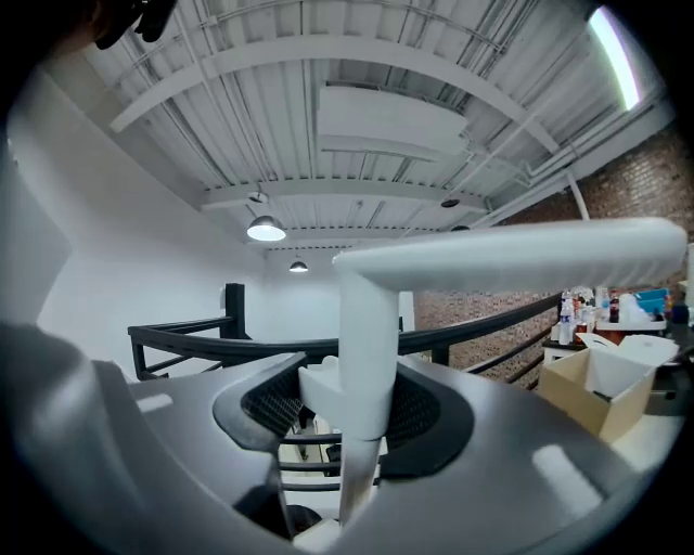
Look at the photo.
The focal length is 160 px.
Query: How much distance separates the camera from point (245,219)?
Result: 3.499 m
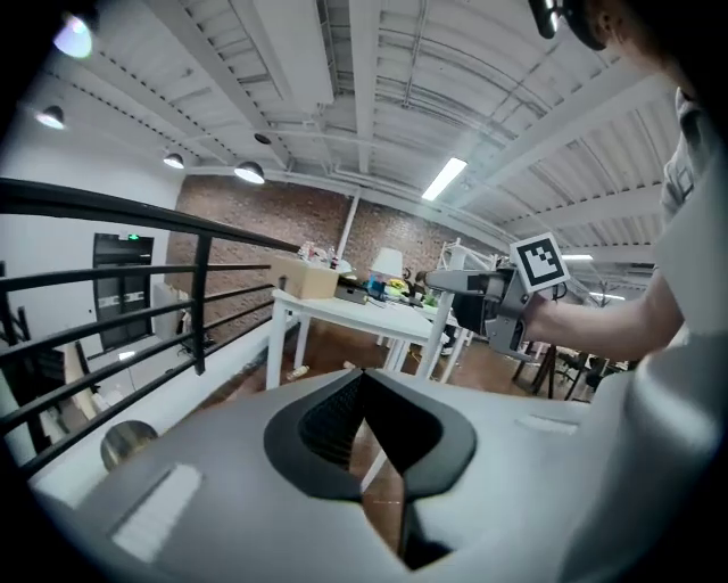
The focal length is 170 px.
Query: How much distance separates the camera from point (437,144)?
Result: 1.965 m
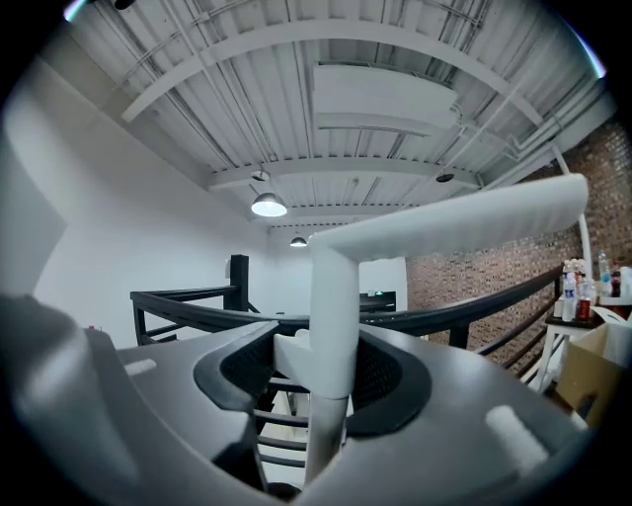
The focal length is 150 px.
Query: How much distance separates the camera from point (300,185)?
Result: 3.177 m
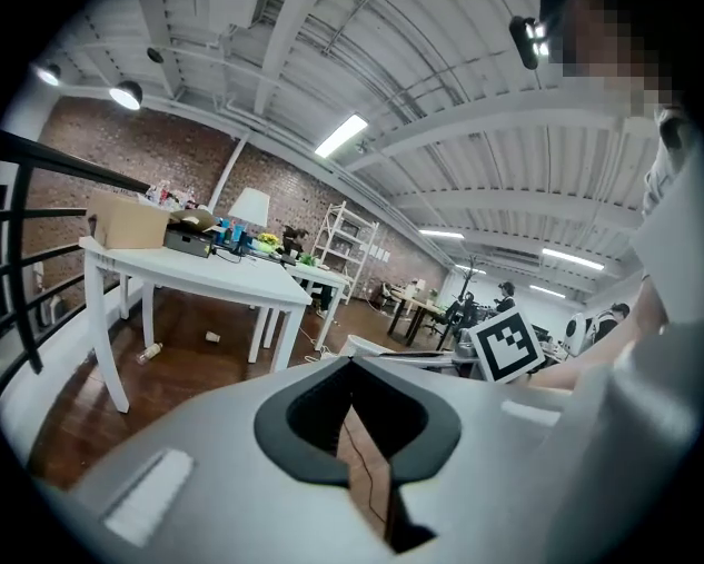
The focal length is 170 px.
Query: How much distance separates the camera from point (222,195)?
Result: 2.346 m
